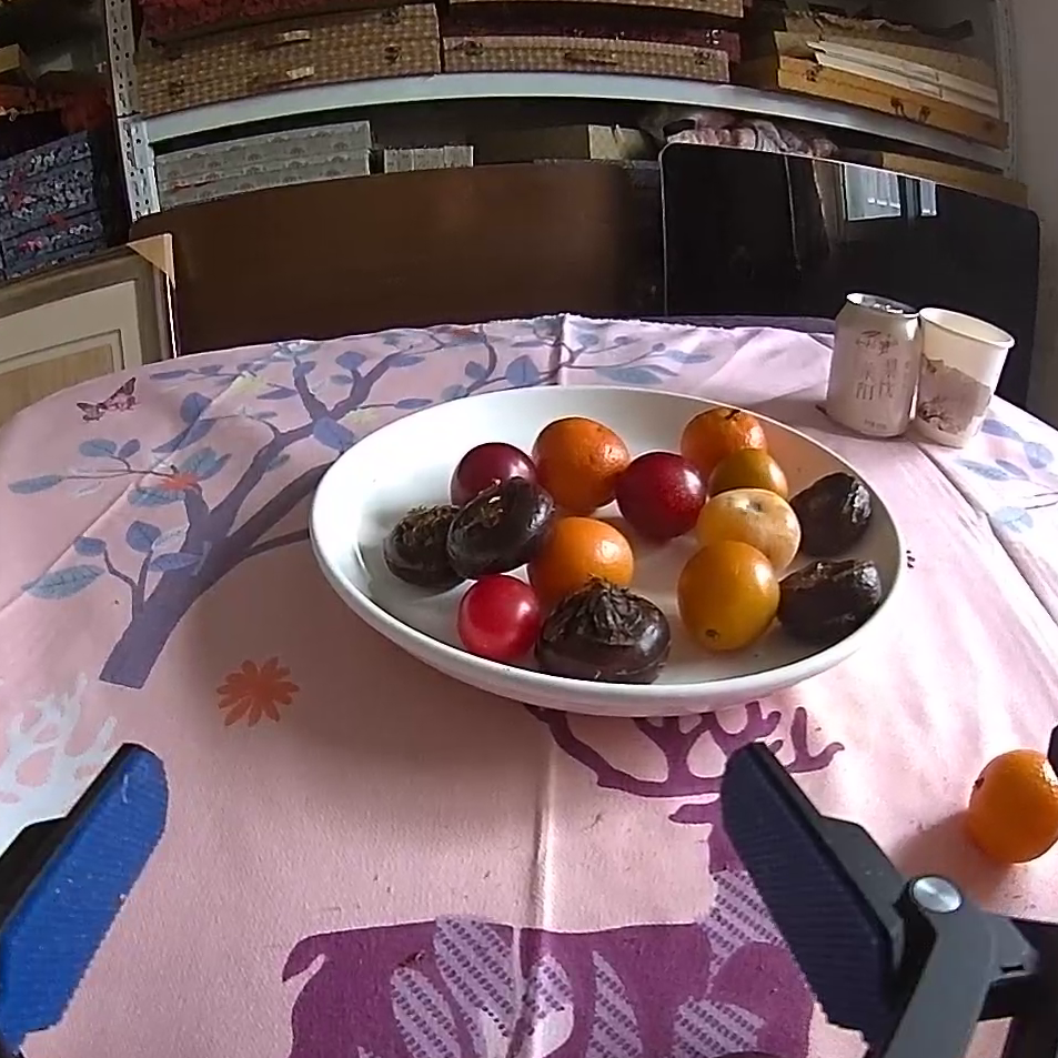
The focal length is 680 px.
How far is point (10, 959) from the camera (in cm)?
5.6
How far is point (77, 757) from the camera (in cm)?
21.5
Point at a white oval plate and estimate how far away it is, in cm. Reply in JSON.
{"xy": [399, 470], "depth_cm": 34.2}
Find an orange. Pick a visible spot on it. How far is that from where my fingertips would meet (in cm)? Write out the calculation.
Where the fingertips would meet: at (440, 740), depth ≈ 13.1 cm
Orange: at (577, 454), depth ≈ 30.0 cm
Forward = object depth - fingertip depth = 30.0 - 13.1 = 16.9 cm
Right of the fingertips ≈ 6.1 cm
Down from the fingertips ≈ -8.3 cm
Distance = √(forward² + right² + down²) = √(16.9² + 6.1² + (-8.3)²) = 19.8 cm
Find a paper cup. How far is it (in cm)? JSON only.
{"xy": [960, 350], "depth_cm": 33.5}
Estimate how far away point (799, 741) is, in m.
0.20
